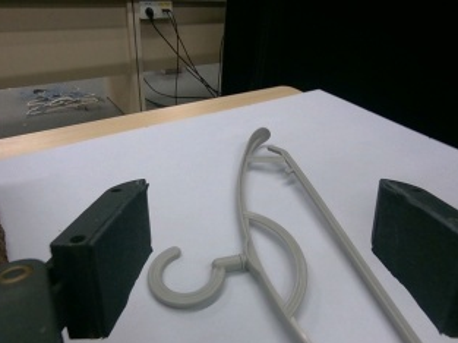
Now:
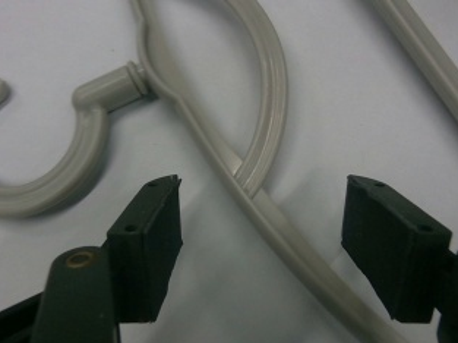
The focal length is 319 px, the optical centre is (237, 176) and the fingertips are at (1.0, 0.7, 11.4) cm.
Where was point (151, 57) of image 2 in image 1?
[249, 253]
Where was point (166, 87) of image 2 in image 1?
[255, 266]
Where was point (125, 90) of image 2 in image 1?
[236, 264]
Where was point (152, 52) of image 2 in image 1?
[250, 250]
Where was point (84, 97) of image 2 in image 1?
[218, 262]
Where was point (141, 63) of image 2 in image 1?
[245, 254]
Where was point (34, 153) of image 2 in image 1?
[187, 282]
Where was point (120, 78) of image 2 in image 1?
[236, 258]
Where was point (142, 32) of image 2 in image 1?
[247, 242]
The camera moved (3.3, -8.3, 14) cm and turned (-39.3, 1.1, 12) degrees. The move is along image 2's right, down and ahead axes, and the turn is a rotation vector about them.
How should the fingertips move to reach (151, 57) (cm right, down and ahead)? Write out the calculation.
Match in image 1: (249, 253)
Lens distortion: small
Without the rotation = (249, 253) rotated by (39.3, -1.1, -12) degrees = (235, 20)
Shift in x = 235 - 151 = 84 px
Pixels from centre = 235 - 237 = -2 px
Depth = (focal length · move right - pixels from centre · move ahead) / shift = (319 · 3.3 - (-2) · 14) / 84 = (1052.7 - (-28)) / 84 = 1080.7 / 84 = 12.9 cm
Right of the camera = (x - centre x) · depth / focal length = (151 - 237) · 12.9 / 319 = -3.5 cm
Down from the camera = (y - centre y) · depth / focal length = (57 - 176) · 12.9 / 319 = -4.8 cm
From the fingertips = (right, down, depth) - fingertips = (-3.5, -4.8, 12.9) - (1.0, 0.7, 11.4) = (-4.5, -5.5, 1.5) cm
Between the fingers? no
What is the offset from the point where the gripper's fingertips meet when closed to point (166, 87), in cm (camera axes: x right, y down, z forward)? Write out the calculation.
Match in image 1: (255, 266)
Lens distortion: small
Without the rotation = (255, 266) rotated by (39.3, -1.1, -12) degrees = (244, 33)
Shift in x = 244 - 166 = 78 px
Pixels from centre = 244 - 237 = 7 px
Depth = (focal length · move right - pixels from centre · move ahead) / shift = (319 · 3.3 - 7 · 14) / 78 = (1052.7 - 98) / 78 = 954.7 / 78 = 12.2 cm
Right of the camera = (x - centre x) · depth / focal length = (166 - 237) · 12.2 / 319 = -2.7 cm
Down from the camera = (y - centre y) · depth / focal length = (87 - 176) · 12.2 / 319 = -3.4 cm
From the fingertips = (right, down, depth) - fingertips = (-2.7, -3.4, 12.2) - (1.0, 0.7, 11.4) = (-3.7, -4.1, 0.8) cm
Between the fingers? no
